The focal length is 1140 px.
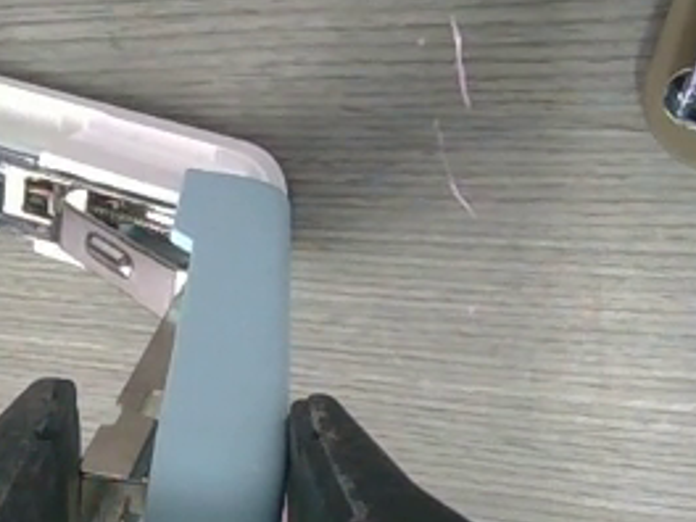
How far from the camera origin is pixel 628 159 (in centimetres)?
20.9

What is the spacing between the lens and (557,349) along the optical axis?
8.88 inches

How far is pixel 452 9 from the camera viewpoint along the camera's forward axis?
21.0 centimetres

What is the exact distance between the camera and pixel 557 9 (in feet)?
0.67

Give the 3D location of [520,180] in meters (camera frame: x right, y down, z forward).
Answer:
(0.031, -0.015, 0.217)

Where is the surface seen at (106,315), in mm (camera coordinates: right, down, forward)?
(-56, 12, 257)

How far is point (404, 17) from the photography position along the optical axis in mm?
213

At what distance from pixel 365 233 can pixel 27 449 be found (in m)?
0.13

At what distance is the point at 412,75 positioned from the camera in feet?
0.71

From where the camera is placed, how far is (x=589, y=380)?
22.6 centimetres

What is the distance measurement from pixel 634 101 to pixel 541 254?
1.30 inches

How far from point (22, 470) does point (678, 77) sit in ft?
0.43

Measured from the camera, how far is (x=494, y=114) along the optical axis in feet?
0.70

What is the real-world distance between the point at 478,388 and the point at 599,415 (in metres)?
0.02

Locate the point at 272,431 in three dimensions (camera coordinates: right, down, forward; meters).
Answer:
(-0.009, 0.020, 0.137)

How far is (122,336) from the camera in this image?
0.26m

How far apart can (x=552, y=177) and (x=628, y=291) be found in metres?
0.03
